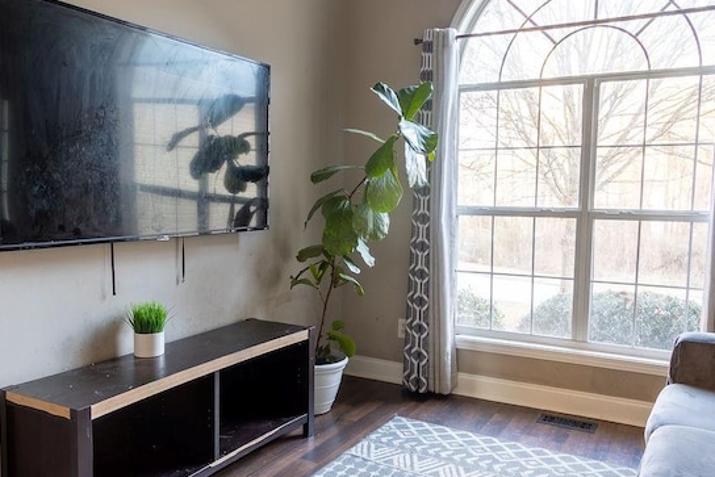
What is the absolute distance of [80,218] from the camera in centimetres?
212

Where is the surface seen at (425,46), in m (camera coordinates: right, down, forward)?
(0.40, -1.13, 3.51)

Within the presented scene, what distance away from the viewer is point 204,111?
8.69 feet

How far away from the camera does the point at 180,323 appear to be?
2.79 metres

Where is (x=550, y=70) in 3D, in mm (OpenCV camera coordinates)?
(1098, -960, 3413)

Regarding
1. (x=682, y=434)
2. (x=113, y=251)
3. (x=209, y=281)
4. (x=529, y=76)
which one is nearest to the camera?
(x=682, y=434)

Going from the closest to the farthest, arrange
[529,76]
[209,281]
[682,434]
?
1. [682,434]
2. [209,281]
3. [529,76]

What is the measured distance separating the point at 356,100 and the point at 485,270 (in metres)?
1.38

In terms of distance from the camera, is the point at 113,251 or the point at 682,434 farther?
the point at 113,251

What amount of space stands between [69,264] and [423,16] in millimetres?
2535

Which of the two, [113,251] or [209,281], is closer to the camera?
[113,251]

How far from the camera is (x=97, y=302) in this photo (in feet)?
7.79

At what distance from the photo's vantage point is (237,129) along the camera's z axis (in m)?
2.86

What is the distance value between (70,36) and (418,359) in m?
2.52

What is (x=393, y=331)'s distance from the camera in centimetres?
389

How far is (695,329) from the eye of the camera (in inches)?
124

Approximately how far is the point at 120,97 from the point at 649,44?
2.68 metres

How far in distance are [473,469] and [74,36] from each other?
238cm

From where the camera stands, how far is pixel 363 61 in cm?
388

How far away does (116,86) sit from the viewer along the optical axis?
2.22m

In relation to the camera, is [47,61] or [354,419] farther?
[354,419]

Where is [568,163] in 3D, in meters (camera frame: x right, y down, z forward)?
(1.19, -0.43, 3.40)

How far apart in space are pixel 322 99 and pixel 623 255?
6.54 feet
